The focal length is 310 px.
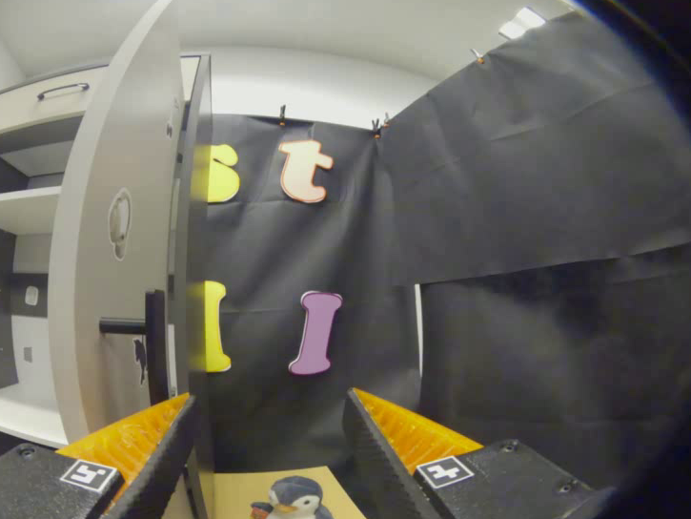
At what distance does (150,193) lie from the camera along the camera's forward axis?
23.8 centimetres

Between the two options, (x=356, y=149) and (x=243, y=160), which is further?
(x=356, y=149)

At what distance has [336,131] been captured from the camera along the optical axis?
118.9 centimetres

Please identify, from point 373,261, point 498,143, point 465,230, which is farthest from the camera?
point 373,261

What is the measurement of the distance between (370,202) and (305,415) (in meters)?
0.894

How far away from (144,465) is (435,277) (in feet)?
2.866

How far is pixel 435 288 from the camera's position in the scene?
0.882 m

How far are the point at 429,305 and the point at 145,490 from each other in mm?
922

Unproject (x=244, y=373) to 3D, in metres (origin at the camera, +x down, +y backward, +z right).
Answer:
(0.405, -0.847, -0.299)

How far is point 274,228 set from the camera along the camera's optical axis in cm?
98.9

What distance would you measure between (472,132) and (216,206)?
2.766ft

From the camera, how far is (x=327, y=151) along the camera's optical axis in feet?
3.764

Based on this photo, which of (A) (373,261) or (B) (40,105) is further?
(A) (373,261)

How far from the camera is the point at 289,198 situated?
1.038 meters

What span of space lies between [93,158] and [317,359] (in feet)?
3.113

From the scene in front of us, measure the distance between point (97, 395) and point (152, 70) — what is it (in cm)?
29.7

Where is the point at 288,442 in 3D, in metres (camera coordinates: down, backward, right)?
(0.706, -0.857, -0.152)

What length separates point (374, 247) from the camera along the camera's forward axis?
3.607ft

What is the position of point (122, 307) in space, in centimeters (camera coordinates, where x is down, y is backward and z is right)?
(3.7, -16.4, -15.0)

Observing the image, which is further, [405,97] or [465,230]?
[405,97]

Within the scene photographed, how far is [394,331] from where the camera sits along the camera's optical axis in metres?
1.056

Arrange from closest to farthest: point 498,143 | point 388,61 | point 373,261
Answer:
point 498,143
point 373,261
point 388,61

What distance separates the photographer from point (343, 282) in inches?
40.75
